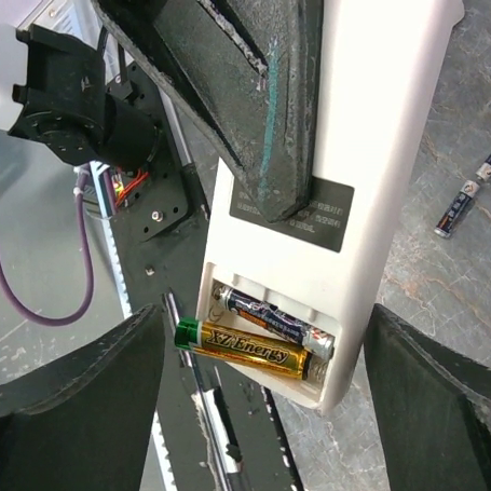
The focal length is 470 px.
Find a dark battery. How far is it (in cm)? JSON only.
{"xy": [463, 202], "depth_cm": 31.5}
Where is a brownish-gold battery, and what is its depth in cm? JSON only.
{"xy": [278, 356], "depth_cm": 13.9}
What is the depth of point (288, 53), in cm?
10.7
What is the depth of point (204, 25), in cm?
11.7
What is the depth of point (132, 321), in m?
0.126
